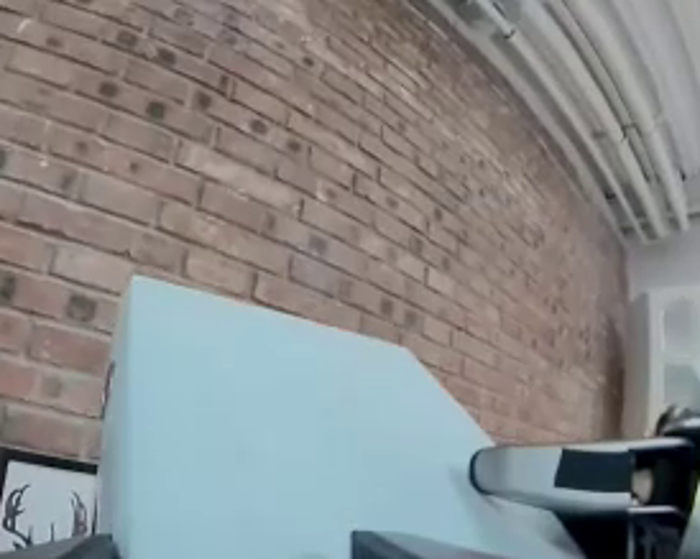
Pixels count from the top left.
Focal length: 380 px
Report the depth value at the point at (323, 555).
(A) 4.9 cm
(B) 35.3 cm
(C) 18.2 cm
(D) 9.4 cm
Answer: D
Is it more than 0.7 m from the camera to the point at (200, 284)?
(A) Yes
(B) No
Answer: B
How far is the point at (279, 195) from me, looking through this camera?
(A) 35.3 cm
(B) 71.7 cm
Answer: B
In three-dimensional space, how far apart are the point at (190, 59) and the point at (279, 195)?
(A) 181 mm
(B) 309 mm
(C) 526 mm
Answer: B
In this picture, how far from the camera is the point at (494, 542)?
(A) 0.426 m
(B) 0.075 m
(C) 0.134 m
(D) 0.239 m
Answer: C
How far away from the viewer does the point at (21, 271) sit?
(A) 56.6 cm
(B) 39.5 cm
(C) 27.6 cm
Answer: B
